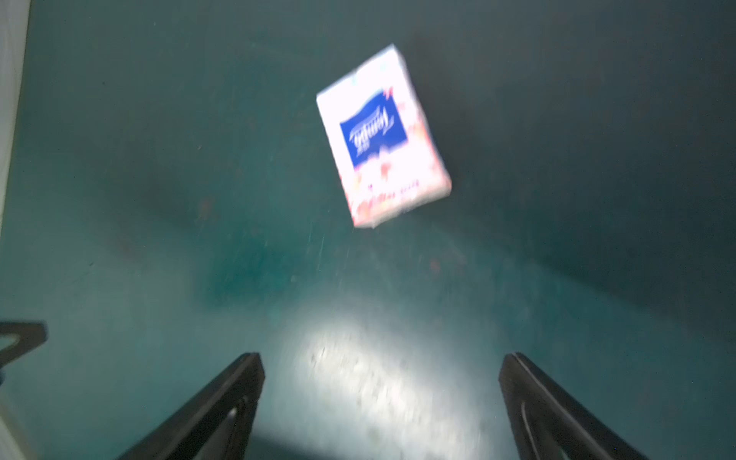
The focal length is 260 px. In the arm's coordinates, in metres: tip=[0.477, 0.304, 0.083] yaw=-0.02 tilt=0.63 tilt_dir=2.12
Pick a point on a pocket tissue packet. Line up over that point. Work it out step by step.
Pocket tissue packet: at (381, 136)
Going straight down, the gripper lands at: (420, 322)
Offset right in the image ~ -0.013 m
Offset up in the image ~ 0.097 m
Image right, in the arm's axes = (cos(yaw), sin(yaw)) = (cos(-0.02), sin(-0.02)) = (1.000, -0.020)
Image up, in the arm's axes = (-sin(yaw), cos(yaw)) = (0.020, 1.000)
Move = offset right * image right + offset up * image up = -0.013 * (1.000, -0.020) + 0.097 * (0.020, 1.000) = (-0.011, 0.097) m
Target = tip + move = (0.477, 0.304) + (-0.011, 0.097) = (0.466, 0.401) m
Distance to move = sqrt((-0.011)**2 + 0.097**2) = 0.098 m
Lined up to begin with (within 0.02 m)? 0.098 >= 0.02, so no
